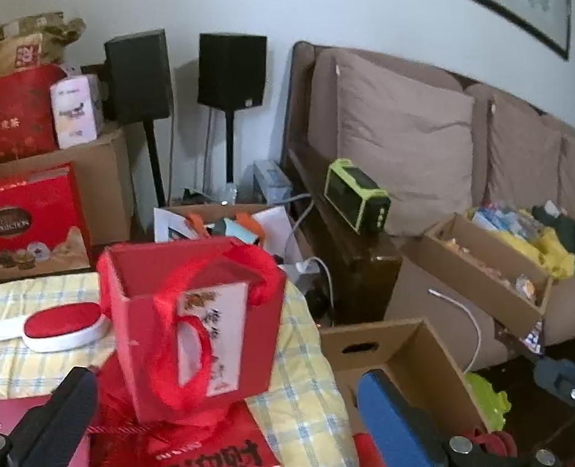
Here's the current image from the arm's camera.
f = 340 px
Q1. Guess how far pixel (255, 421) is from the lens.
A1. 0.271 metres

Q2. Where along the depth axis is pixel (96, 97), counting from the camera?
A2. 0.703 metres

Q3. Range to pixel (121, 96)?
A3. 0.723 metres

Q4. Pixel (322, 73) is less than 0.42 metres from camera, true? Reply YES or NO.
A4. NO

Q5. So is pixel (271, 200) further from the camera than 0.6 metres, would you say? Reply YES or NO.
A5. YES

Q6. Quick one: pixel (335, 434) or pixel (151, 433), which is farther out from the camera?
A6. pixel (335, 434)

